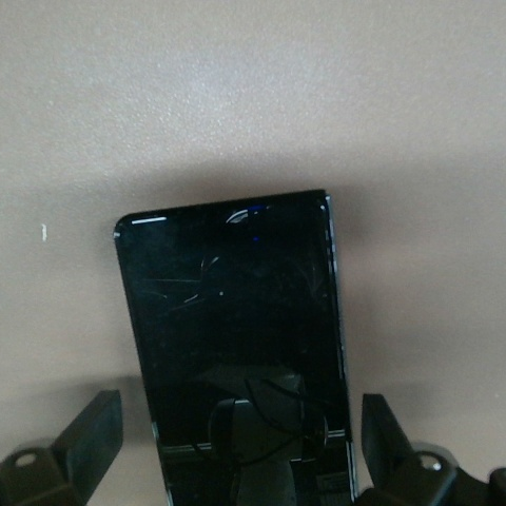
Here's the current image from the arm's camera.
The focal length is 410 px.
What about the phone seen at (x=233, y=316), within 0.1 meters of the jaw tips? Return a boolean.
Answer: True
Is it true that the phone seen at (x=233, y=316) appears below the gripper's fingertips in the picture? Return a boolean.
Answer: False
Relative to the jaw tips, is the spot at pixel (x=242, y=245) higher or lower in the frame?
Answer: Higher
